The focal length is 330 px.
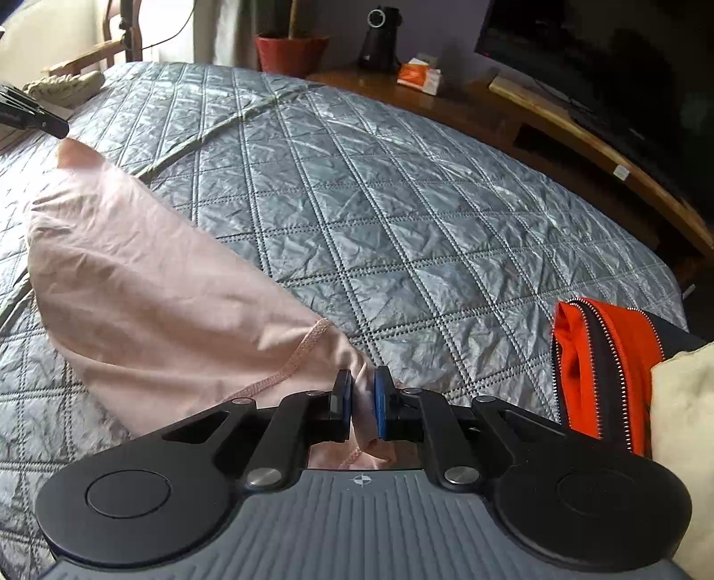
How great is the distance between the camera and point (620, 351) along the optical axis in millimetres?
126

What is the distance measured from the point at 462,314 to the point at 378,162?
18.9cm

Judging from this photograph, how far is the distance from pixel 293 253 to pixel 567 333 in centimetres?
18.9

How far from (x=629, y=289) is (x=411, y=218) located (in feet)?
0.881

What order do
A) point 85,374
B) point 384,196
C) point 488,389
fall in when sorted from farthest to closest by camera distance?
point 384,196 > point 488,389 > point 85,374

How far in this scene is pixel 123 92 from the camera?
1.310 feet

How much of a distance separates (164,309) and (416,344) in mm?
151

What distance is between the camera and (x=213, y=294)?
167 millimetres

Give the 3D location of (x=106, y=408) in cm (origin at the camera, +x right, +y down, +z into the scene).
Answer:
(-13.7, 5.6, 13.2)

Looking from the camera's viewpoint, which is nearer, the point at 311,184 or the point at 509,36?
the point at 311,184

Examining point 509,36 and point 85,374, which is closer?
point 85,374

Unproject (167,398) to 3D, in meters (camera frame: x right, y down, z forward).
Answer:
(-0.095, 0.046, 0.138)

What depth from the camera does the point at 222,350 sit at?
6.18 inches

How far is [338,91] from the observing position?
43.2 cm

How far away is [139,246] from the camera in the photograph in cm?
18.6

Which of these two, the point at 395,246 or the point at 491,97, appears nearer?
the point at 395,246

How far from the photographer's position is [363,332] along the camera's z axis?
20.7cm

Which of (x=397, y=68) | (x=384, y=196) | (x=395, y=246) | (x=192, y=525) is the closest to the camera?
(x=192, y=525)

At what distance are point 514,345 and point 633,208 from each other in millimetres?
884

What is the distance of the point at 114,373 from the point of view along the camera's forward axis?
13.4cm

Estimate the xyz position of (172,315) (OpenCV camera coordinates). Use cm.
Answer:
(-10.1, 0.7, 15.7)

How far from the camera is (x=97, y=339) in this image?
13.8 cm

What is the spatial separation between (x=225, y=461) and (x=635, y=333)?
196 mm
